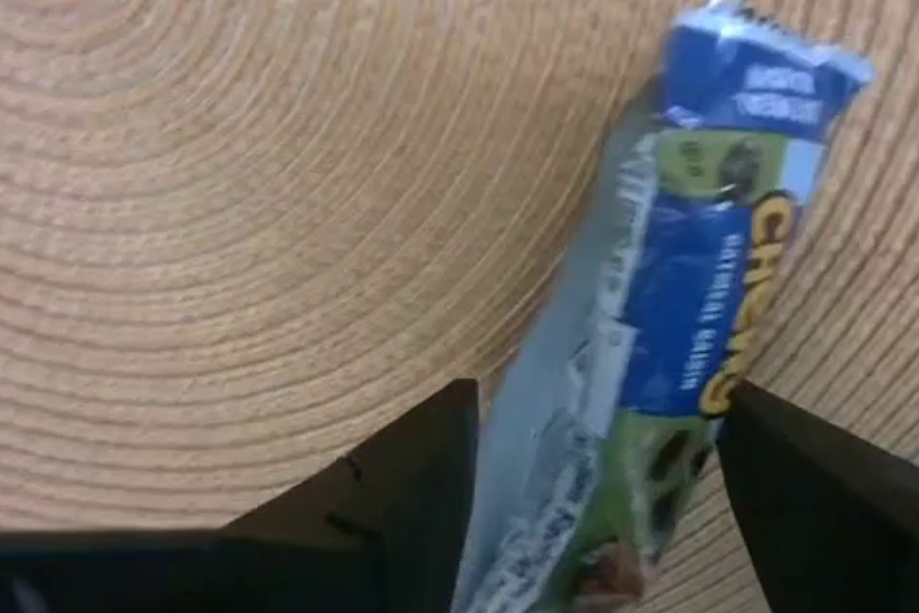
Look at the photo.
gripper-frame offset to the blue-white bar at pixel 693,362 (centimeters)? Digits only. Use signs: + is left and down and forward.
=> -0.9, -2.0, -2.4
